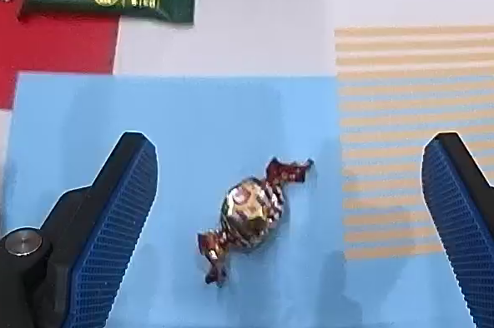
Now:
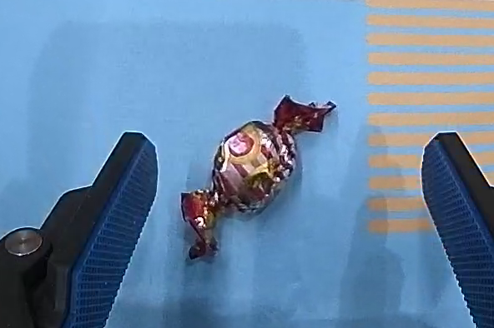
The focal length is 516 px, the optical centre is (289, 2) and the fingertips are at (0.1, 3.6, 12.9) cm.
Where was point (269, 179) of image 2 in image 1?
[264, 221]
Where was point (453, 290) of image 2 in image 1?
[438, 296]
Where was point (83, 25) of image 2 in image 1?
[108, 105]
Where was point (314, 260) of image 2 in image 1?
[304, 283]
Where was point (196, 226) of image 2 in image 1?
[210, 257]
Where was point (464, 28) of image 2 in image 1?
[420, 93]
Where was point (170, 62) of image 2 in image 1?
[182, 133]
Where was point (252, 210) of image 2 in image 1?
[252, 245]
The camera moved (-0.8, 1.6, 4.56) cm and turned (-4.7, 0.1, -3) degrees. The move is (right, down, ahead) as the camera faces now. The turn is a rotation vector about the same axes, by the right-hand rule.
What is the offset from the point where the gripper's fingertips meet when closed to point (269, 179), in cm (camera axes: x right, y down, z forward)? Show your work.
Same point in image 1: (264, 221)
Lens distortion: too large to triangulate
Depth ≈ 14.0 cm
Right of the camera ≈ -0.6 cm
Down from the camera ≈ 5.0 cm
Offset = (right, down, depth) - fingertips = (-0.6, 5.0, 14.0) - (0.1, 3.6, 12.9) = (-0.7, 1.4, 1.1) cm
Between the fingers? maybe
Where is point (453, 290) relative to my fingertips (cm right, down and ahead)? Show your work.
Same point in image 1: (438, 296)
Lens distortion: too large to triangulate
Depth ≈ 14.1 cm
Right of the camera ≈ 5.3 cm
Down from the camera ≈ 9.3 cm
Offset = (right, down, depth) - fingertips = (5.3, 9.3, 14.1) - (0.1, 3.6, 12.9) = (5.2, 5.7, 1.2) cm
Between the fingers? no
